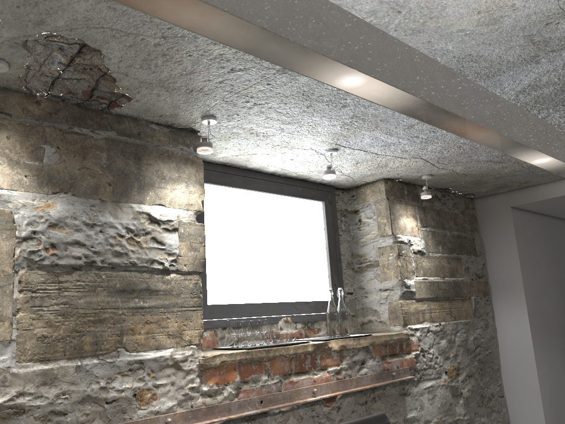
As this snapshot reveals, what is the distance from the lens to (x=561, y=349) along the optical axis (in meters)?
4.58

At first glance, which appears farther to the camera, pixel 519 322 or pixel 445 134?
pixel 519 322

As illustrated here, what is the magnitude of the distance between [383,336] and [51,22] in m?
2.55

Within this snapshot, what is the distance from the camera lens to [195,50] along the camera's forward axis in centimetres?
182

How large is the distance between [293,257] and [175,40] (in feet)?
6.45

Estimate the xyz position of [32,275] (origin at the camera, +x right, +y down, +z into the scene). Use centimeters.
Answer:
(-93, 24, 191)

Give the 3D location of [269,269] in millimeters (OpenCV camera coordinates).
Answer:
(-81, 368, 3275)

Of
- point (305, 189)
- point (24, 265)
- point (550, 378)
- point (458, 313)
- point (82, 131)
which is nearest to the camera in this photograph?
point (24, 265)

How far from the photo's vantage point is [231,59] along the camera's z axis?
1894 millimetres

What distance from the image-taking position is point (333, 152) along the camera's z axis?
3009mm

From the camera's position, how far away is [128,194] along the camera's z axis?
2257 mm

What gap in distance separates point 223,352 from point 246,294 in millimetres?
682

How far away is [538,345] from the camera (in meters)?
4.25

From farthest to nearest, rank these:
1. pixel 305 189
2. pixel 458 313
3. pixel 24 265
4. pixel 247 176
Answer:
pixel 458 313 → pixel 305 189 → pixel 247 176 → pixel 24 265

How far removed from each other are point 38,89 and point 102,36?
0.51 meters

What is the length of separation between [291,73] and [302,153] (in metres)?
1.02

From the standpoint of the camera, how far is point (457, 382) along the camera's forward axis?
3.80 meters

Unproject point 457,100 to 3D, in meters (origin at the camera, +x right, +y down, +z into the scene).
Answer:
(0.40, -0.25, 1.18)

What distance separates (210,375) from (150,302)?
448 mm

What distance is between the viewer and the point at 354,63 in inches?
35.9

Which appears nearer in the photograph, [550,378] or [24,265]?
[24,265]

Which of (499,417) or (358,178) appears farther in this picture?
(499,417)

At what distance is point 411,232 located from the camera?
378 cm
